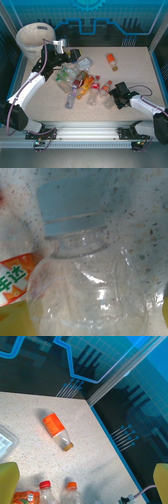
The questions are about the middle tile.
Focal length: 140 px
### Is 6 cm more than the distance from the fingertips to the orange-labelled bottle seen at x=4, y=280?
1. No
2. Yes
1

